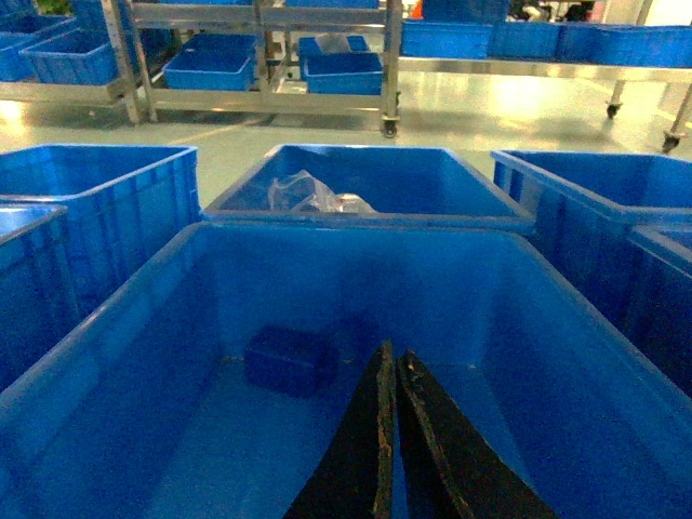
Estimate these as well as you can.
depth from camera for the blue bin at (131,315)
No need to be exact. Somewhere near 29 cm.
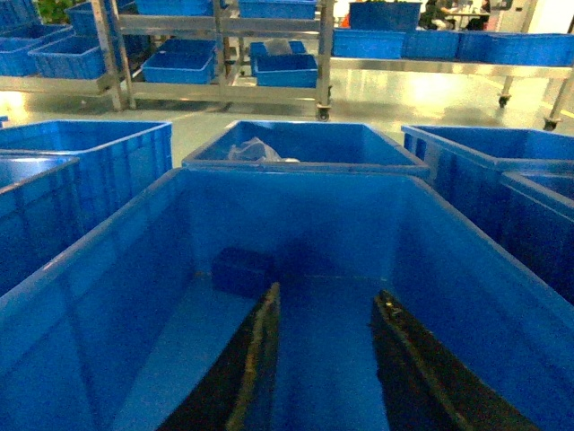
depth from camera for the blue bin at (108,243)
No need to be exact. Somewhere near 29 cm.
